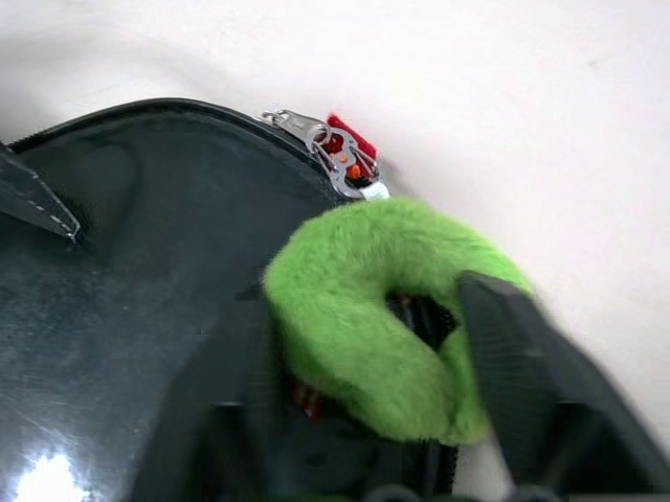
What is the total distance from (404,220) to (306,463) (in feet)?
0.201

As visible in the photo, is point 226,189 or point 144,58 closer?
point 226,189

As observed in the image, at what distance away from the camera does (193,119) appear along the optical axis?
5.57 inches

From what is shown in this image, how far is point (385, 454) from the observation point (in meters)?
0.094

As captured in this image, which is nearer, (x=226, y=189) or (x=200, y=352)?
(x=200, y=352)

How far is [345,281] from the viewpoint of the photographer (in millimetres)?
92

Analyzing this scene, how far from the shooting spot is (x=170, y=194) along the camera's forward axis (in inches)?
4.99

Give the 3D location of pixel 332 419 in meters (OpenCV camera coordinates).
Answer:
(0.001, 0.040, 0.096)

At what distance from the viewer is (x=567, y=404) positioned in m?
0.066

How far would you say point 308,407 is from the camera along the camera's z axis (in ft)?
0.317

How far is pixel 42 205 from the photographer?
0.362ft

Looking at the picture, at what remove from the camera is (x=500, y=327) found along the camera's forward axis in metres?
0.080

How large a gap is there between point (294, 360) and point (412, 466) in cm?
3.7

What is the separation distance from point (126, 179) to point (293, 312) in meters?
0.078

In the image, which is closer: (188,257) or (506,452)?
(506,452)

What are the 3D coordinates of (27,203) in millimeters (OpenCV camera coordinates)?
(-80, -13, 109)

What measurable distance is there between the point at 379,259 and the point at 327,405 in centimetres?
3.6

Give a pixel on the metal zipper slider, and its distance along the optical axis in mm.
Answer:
[330, 146], 135 mm
